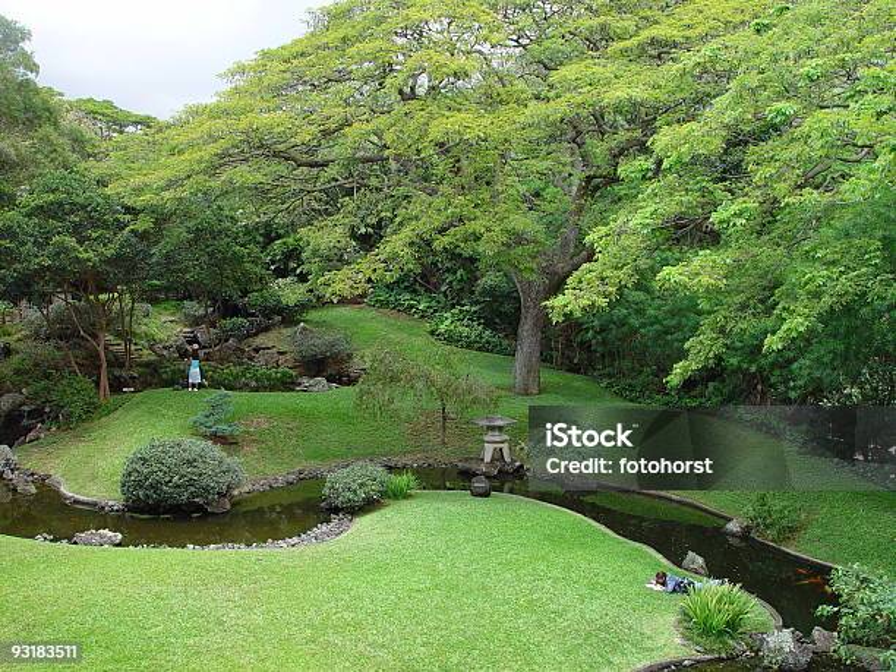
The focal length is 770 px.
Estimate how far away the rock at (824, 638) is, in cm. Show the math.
Edge pixels: (820, 627), (820, 652)
Actual span ≈ 26.4 cm
Span in the image = 652 - 627 = 25 px
Distance = focal length · actual span / span in the image = 770 · 26.4 / 25 = 813.1 cm
